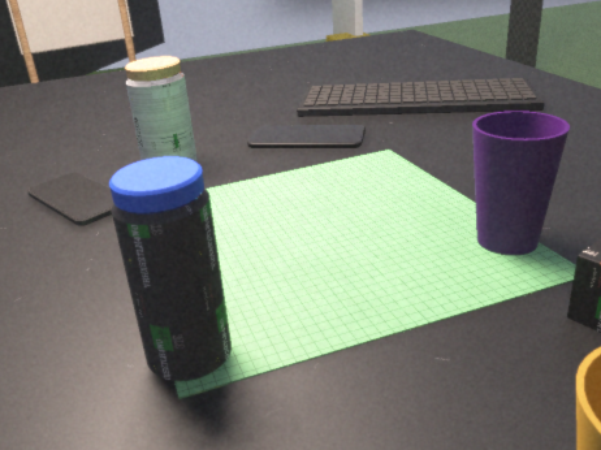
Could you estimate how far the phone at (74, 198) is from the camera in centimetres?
66.9cm
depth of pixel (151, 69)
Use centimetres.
67.0cm
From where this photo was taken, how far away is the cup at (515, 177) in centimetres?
47.8cm
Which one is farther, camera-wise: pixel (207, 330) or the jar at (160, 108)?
the jar at (160, 108)
